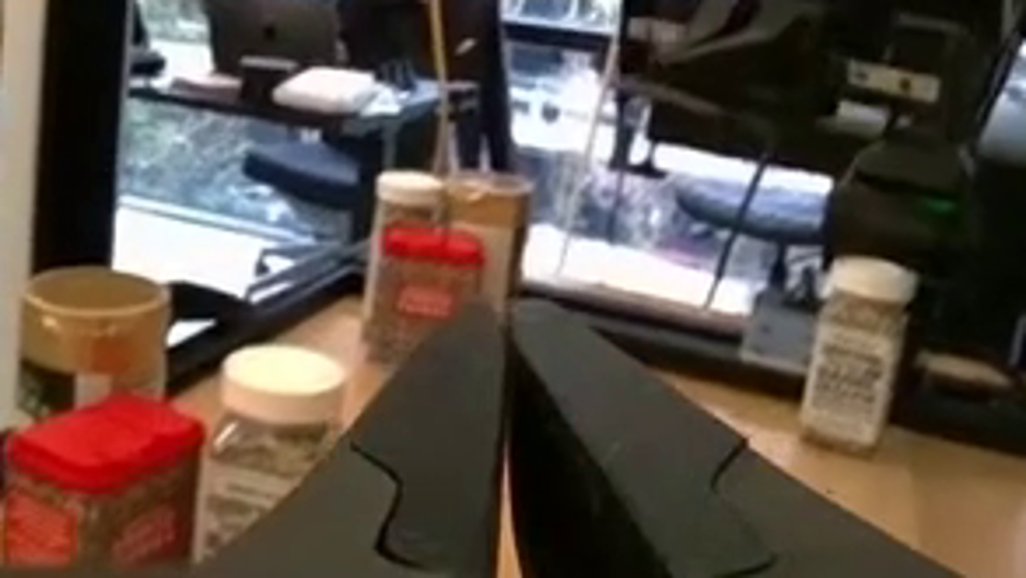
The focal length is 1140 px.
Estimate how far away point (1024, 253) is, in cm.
96.8
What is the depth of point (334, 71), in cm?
245.0
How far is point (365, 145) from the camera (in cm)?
260.1
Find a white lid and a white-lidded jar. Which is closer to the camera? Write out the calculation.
White lid: at (285, 383), depth ~ 40.0 cm
White-lidded jar: at (866, 285), depth ~ 64.5 cm
Compare the depths: 40.0 < 64.5
Closer to the camera: white lid
